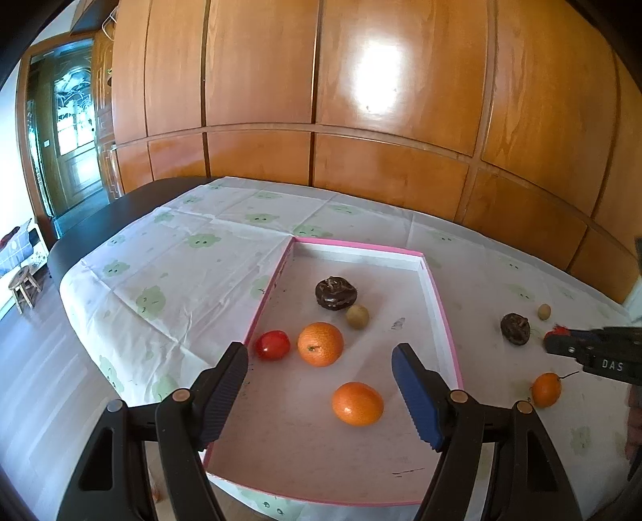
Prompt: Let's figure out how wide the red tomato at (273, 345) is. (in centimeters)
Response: The red tomato at (273, 345) is roughly 3.3 centimeters across.

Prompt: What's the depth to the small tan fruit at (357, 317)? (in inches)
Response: In this image, the depth of the small tan fruit at (357, 317) is roughly 9.6 inches.

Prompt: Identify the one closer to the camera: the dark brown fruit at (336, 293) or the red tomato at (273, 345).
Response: Of the dark brown fruit at (336, 293) and the red tomato at (273, 345), the camera is closer to the red tomato.

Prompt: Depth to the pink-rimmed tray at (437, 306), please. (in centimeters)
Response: Relative to the camera, the pink-rimmed tray at (437, 306) sits at a depth of 25.0 centimeters.

